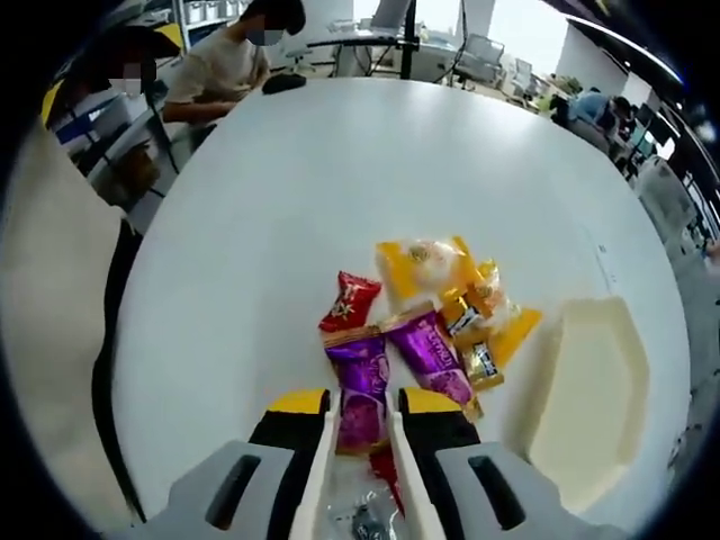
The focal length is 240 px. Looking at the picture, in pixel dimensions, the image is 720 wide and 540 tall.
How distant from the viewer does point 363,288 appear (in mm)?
159

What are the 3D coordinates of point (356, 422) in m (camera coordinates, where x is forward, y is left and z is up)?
(0.112, 0.005, -0.080)

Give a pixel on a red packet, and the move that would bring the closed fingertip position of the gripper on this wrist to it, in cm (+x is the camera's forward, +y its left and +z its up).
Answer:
(351,302), offset (2.4, 2.0, 3.9)

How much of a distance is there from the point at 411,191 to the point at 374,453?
218 millimetres

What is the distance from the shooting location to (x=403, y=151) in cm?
25.0

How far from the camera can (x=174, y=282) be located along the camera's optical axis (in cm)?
16.4

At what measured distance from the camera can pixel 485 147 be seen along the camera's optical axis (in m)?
0.273

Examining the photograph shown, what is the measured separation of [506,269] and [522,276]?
0.018 m

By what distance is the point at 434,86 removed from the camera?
0.409 m

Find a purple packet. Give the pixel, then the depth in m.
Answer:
(362,388), 0.123 m

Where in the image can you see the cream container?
[591, 394]

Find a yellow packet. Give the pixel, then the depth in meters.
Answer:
(422, 267), 0.154 meters

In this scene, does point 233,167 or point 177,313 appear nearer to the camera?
point 177,313

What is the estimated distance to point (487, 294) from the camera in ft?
0.485

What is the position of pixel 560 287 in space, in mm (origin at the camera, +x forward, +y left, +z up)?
(173, -191, -11)

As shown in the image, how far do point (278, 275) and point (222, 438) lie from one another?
5.17 inches

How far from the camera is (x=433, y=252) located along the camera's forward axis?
0.520 ft

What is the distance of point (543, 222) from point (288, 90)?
0.522 meters

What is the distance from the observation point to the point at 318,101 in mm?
327

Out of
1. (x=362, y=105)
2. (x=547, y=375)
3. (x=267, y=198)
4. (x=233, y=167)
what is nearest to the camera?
(x=547, y=375)
